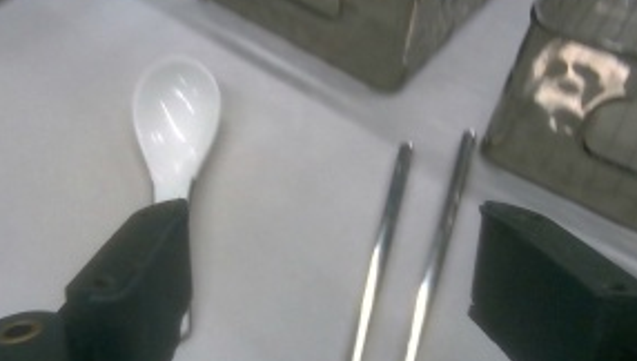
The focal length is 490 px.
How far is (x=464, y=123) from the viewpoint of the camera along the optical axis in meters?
0.247

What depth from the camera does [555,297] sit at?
0.252 feet

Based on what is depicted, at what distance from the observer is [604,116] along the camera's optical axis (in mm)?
182

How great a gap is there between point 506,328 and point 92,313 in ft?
0.232

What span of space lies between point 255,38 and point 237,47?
0.012 metres

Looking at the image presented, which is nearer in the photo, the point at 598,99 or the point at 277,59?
the point at 598,99

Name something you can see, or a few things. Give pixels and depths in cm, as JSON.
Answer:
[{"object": "white ceramic spoon", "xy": [177, 116], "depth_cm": 23.0}]

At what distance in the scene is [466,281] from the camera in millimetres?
198

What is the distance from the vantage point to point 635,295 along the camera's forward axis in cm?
6.8

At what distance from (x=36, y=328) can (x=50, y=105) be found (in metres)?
0.223

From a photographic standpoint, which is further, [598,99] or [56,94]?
[56,94]

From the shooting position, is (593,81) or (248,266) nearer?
(593,81)

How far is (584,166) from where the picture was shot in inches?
7.86

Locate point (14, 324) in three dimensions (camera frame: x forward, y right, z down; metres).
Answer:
(0.063, -0.042, 0.020)

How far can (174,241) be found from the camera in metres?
0.087

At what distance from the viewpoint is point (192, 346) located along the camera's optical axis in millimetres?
180

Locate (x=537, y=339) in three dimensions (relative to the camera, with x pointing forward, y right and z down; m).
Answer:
(0.081, 0.036, 0.027)

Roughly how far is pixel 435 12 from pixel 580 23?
11.1cm
